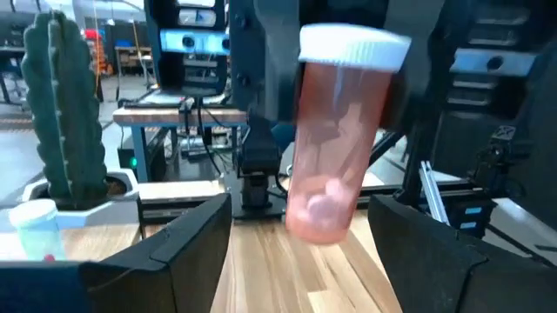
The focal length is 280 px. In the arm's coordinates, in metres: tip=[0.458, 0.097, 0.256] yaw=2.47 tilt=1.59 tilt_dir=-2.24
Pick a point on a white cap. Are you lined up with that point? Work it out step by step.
White cap: at (36, 211)
Going straight down, the gripper lands: below the image
Offset right in the image ≈ -0.194 m
Offset up in the image ≈ 0.086 m
Image right, in the arm's axes = (cos(yaw), sin(yaw)) = (cos(2.47), sin(2.47)) = (-0.783, 0.622)
Image up, in the arm's axes = (-sin(yaw), cos(yaw)) = (-0.622, -0.783)
Move = offset right · image right + offset up · image up = -0.194 · (-0.783, 0.622) + 0.086 · (-0.622, -0.783) = (0.098, -0.188) m
Goal = tip + move = (0.458, 0.097) + (0.098, -0.188) = (0.556, -0.091) m
Distance to move = √(0.098² + (-0.188)²) = 0.212 m
Lined up (within 0.02 m)? 0.212 ≥ 0.02, so no
